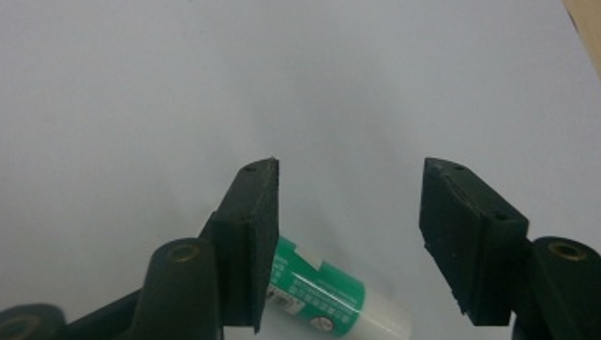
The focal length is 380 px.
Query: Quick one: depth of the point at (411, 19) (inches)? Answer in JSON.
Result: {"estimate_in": 8.0}
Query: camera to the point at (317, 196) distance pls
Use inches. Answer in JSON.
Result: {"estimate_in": 7.0}
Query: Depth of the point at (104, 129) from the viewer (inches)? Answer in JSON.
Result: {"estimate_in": 6.1}
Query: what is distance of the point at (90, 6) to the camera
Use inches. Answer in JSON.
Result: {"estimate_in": 6.3}
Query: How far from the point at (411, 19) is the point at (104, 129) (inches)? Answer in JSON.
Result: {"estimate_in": 6.4}
